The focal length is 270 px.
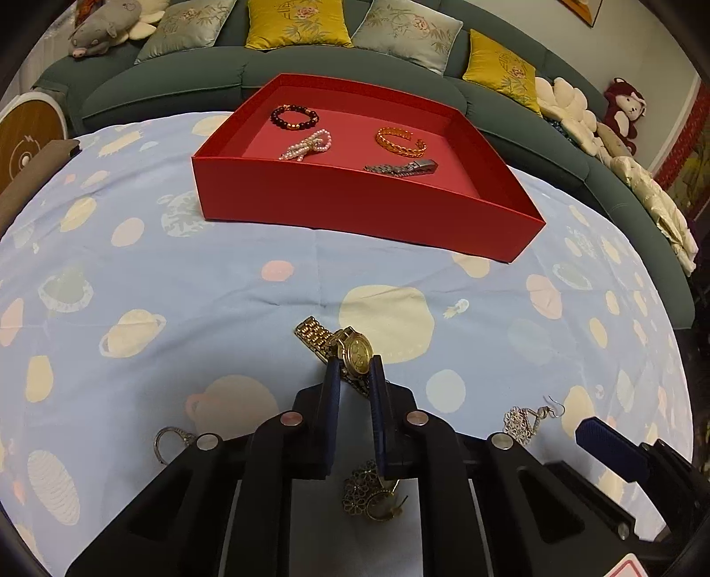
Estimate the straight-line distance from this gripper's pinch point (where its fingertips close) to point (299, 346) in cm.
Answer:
3.0

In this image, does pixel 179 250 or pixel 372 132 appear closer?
pixel 179 250

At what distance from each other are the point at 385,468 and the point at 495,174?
0.26m

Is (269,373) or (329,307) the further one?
(329,307)

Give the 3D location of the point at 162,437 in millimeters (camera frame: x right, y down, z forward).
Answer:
(-89, 64, 91)

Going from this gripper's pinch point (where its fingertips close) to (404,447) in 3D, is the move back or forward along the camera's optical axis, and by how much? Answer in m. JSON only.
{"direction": "back", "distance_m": 0.060}

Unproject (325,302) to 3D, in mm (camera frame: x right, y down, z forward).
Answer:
(-17, 2, 148)

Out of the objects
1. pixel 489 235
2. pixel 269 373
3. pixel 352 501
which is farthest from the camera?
pixel 489 235

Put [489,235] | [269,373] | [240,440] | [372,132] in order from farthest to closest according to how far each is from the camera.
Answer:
[372,132] > [489,235] > [269,373] > [240,440]

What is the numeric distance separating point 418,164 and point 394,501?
26.7 centimetres

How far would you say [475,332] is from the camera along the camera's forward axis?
6.25 inches

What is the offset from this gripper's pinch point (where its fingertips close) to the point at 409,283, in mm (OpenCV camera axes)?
(33, -44, 36)

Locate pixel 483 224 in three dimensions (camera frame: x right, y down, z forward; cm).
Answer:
(8.6, -5.0, 16.8)

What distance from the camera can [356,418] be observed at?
119 millimetres

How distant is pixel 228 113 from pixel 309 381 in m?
0.33

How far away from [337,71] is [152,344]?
2.748 feet

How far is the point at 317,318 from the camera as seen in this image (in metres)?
0.14

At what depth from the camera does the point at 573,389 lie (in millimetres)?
150

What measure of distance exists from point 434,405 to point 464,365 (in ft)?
0.10

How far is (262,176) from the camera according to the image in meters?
0.14

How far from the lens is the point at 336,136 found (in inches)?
10.20

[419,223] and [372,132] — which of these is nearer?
[419,223]

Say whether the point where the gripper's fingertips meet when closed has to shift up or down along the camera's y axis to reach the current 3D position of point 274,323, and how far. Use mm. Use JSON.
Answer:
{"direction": "up", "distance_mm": 22}

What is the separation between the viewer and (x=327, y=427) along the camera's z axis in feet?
0.25

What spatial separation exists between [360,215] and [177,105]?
87.7 cm

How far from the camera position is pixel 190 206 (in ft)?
0.55

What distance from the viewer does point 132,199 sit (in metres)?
0.16
